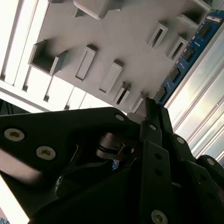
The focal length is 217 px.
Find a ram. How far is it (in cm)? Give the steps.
Position in the image: (193, 49)
Edge pixels: (156, 100), (220, 10)
Apparent span = sqrt((220 - 156)^2 + (100 - 10)^2) = 110 px
Physical span ≈ 7.4 cm
Distance = focal length * physical span / apparent span = 217 * 7.4 / 110 = 14.6 cm
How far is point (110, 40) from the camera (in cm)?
33.3
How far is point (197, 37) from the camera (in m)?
0.15
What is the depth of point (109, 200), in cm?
7.3
